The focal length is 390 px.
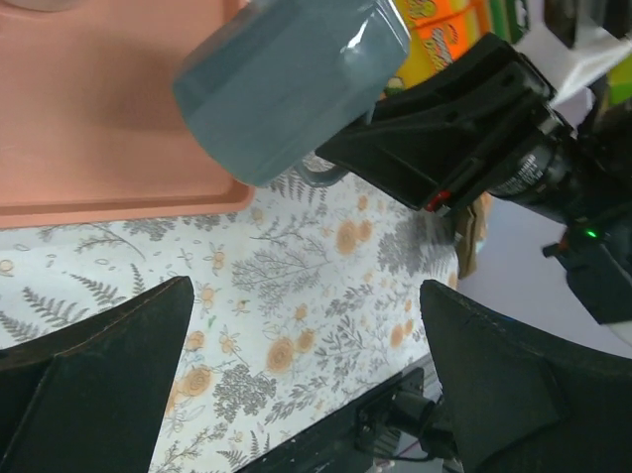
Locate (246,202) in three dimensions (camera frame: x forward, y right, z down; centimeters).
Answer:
(33.8, -6.0, -2.9)

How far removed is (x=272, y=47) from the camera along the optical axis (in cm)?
18.2

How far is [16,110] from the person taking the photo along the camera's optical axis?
0.753 ft

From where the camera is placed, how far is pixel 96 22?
258 millimetres

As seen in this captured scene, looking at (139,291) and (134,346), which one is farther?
(139,291)

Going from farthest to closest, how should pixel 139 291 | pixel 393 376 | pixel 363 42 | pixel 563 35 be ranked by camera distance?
pixel 393 376
pixel 139 291
pixel 563 35
pixel 363 42

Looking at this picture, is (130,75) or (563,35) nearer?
(563,35)

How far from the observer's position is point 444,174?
24.4 centimetres

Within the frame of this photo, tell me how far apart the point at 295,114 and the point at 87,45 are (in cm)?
16.7

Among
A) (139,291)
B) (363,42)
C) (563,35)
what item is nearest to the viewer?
(363,42)

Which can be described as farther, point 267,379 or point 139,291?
point 267,379

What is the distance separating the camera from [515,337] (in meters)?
0.087

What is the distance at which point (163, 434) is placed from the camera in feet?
1.104

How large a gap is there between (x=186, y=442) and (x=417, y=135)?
33.4 centimetres

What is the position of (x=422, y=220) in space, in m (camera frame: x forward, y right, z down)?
(0.662, 0.180, -0.027)

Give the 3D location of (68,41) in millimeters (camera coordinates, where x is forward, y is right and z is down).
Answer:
(247, -160, -126)

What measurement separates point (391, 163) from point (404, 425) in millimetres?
492

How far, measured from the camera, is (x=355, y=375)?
556 millimetres

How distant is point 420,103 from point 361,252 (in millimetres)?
312

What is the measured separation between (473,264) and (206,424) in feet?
1.433

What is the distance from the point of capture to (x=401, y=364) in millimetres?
647

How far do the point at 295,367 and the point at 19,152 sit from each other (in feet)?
1.128

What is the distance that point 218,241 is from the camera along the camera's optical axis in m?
0.364
